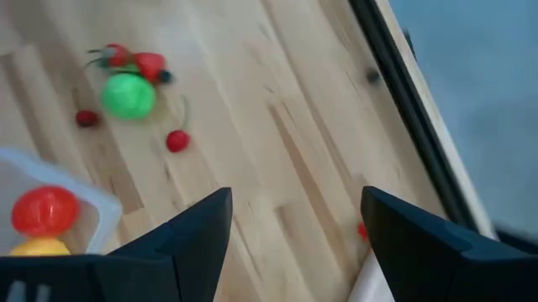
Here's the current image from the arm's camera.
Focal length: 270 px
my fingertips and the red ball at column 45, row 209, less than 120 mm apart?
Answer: no
